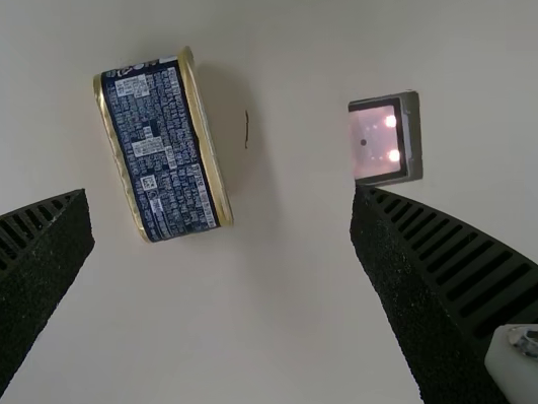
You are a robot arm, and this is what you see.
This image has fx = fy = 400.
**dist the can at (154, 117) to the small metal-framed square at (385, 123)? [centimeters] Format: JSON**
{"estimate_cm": 15.9}

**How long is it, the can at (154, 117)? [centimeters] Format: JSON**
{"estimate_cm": 9.0}

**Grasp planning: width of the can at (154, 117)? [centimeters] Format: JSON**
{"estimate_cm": 5.0}

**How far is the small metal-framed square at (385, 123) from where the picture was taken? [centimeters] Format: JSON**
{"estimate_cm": 27.0}

